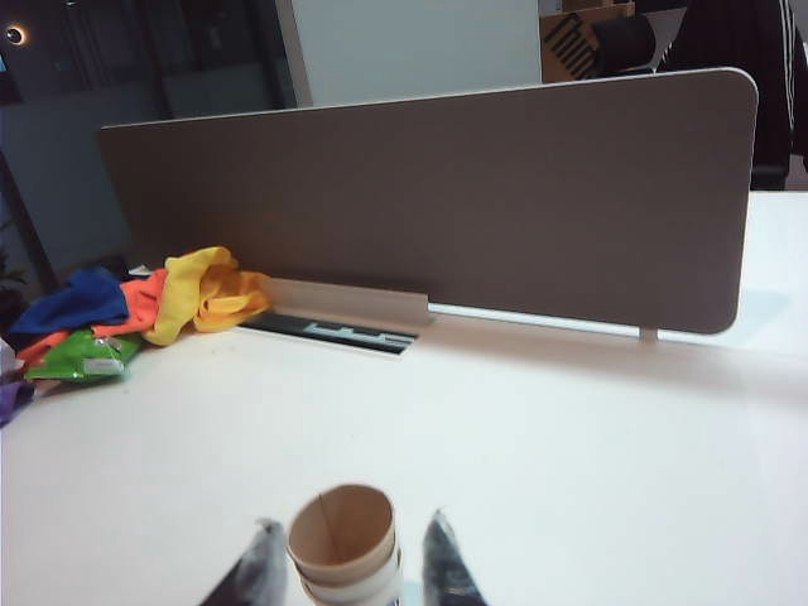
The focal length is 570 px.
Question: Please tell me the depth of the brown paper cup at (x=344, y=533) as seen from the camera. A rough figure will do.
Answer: About 44 cm

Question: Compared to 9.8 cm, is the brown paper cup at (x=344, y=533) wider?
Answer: No

